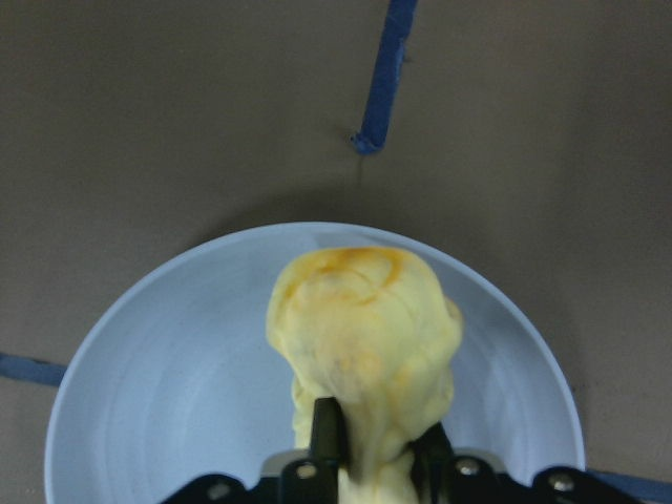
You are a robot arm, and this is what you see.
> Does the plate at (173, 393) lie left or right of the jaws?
Left, judging by the image.
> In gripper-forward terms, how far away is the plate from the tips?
Still 3.7cm.
